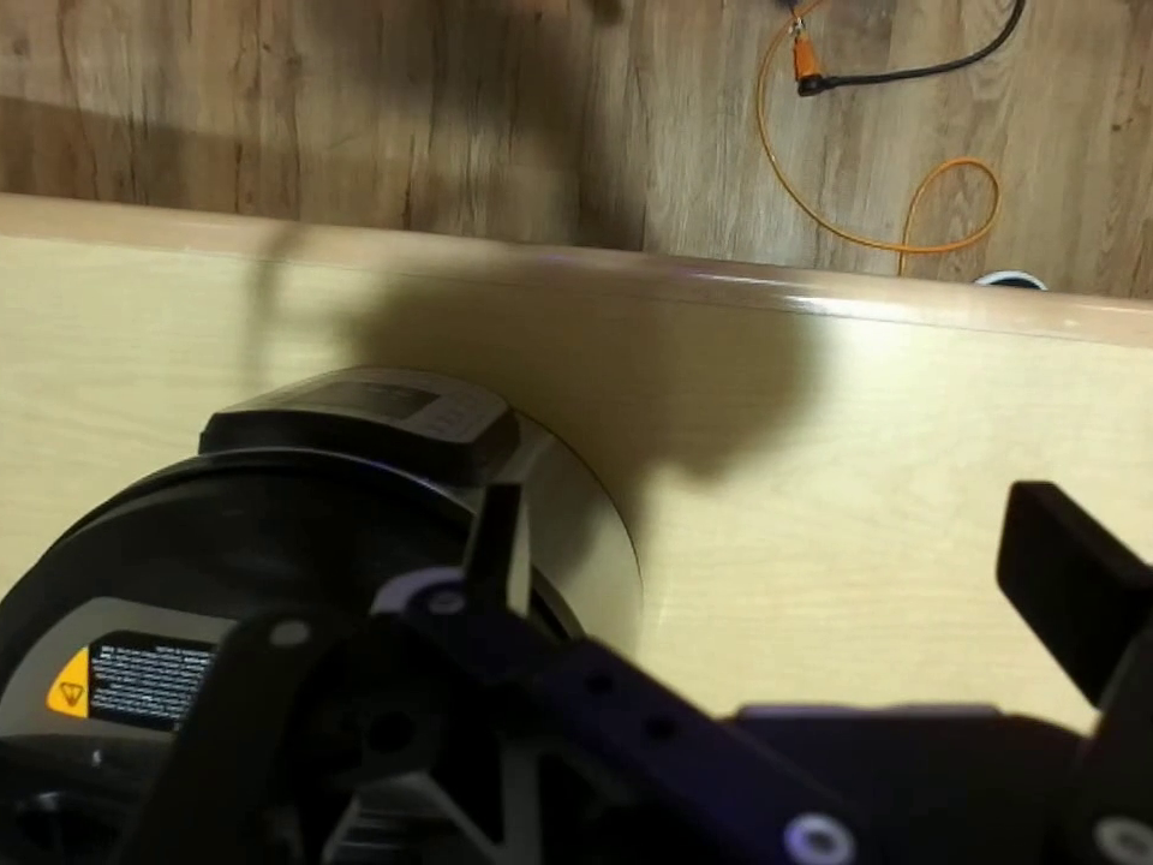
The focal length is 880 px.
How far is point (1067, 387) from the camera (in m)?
0.525
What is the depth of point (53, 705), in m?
0.323
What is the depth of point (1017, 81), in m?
1.200
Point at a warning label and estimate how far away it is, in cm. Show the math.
Position in the image: (129, 680)
Edges: (122, 722), (136, 631)
Apparent size = √((136 − 122)² + (722 − 631)²) = 92 px
True size ≈ 3.4 cm
Depth = focal length × true size / apparent size = 880 × 3.4 / 92 = 32.5 cm
